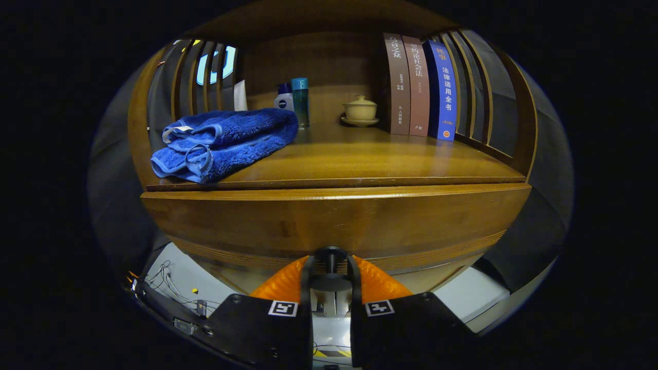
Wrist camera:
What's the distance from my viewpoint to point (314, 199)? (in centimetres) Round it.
Approx. 10 centimetres.
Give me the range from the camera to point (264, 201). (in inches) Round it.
Approx. 4 inches.
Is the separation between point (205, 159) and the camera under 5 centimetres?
No.
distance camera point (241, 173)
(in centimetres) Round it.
Approx. 13 centimetres.
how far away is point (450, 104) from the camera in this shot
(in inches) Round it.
Approx. 8 inches.
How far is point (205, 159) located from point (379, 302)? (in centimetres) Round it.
Approx. 16 centimetres.
